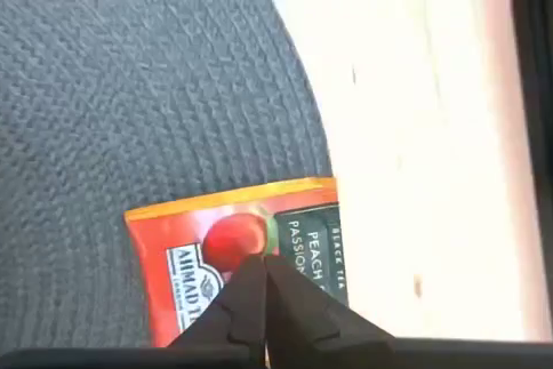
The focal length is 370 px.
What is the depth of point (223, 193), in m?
0.13
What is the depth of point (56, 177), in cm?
12.1
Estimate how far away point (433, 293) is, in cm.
15.2
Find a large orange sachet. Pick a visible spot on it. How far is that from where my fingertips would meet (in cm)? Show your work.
Where the fingertips would meet: at (263, 271), depth ~ 10.9 cm
Large orange sachet: at (197, 234), depth ~ 12.4 cm
Ahead = object depth - fingertip depth = 12.4 - 10.9 = 1.5 cm
Right of the fingertips ~ -2.1 cm
Down from the fingertips ~ -1.0 cm
Total distance = sqrt(ahead**2 + right**2 + down**2) = sqrt(1.5**2 + (-2.1)**2 + (-1.0)**2) = 2.8 cm
